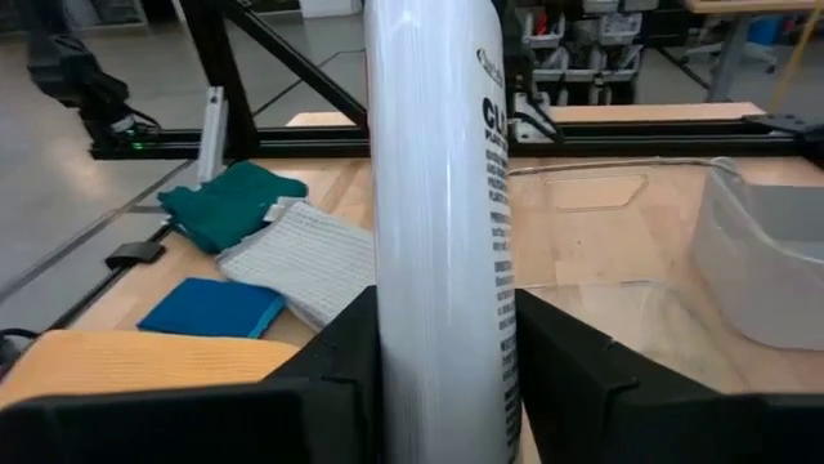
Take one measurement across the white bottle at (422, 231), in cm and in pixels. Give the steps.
Actual span ≈ 2.7 cm
Edge pixels: (376, 234), (508, 228)
Span in the image = √((508 − 376)² + (234 − 228)²) = 132 px
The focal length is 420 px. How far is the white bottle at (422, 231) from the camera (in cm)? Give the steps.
Depth = focal length × actual span ÷ span in the image = 420 × 2.7 ÷ 132 = 8.6 cm
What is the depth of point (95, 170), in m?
2.599
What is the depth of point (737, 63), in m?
2.063
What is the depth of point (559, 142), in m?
0.542
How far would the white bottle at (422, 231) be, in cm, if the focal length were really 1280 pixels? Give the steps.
Depth = focal length × actual span ÷ span in the image = 1280 × 2.7 ÷ 132 = 26.2 cm
